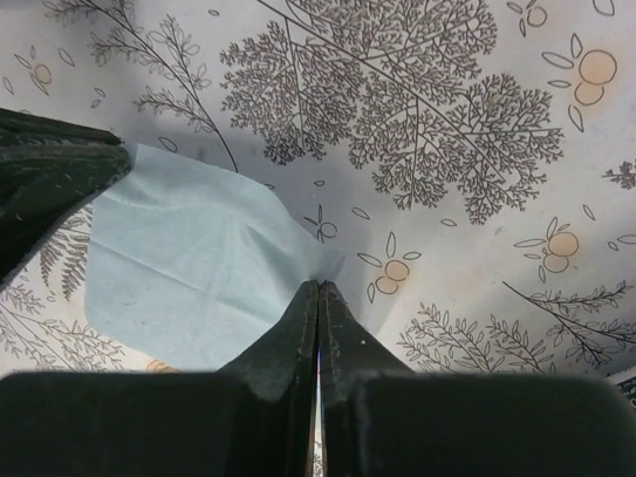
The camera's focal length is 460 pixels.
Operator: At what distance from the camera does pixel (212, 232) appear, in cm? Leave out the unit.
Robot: 19.0
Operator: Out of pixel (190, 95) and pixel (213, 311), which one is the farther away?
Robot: pixel (213, 311)
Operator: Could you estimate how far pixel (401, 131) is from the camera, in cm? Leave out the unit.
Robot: 16.0
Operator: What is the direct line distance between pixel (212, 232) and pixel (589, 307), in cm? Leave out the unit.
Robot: 15.0
